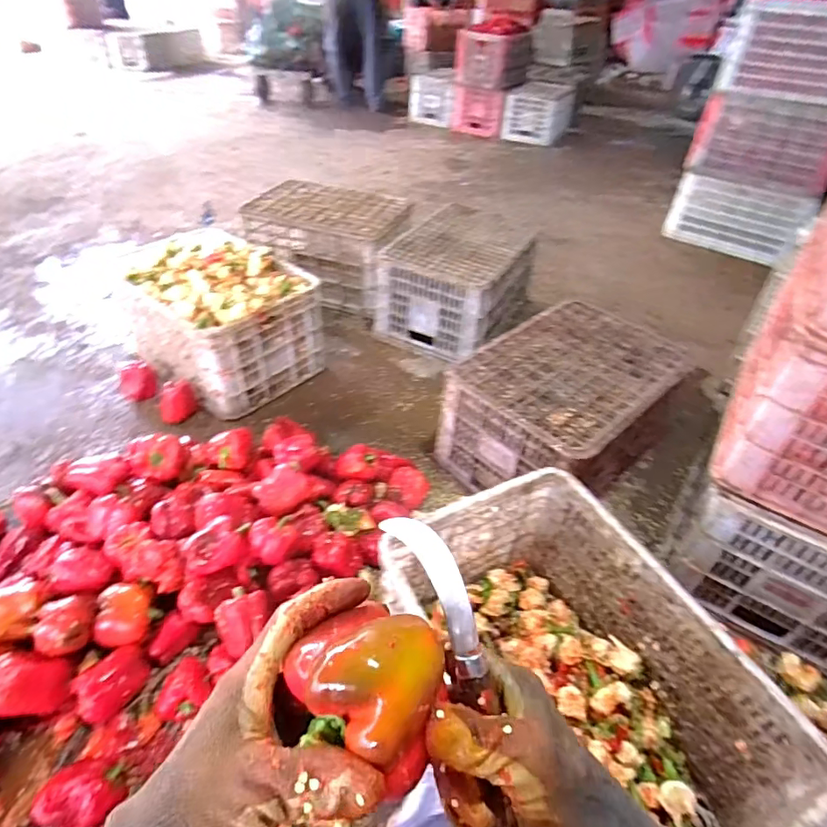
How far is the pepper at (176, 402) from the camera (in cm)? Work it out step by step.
Opposite edges: (178, 379), (178, 424)
Physical size ≈ 11.1 cm
Size in pixels = 424 - 379 = 45 px
Focal length ≈ 520 px
Depth = focal length * physical size / size in pixels = 520 * 11.1 / 45 = 128.3 cm
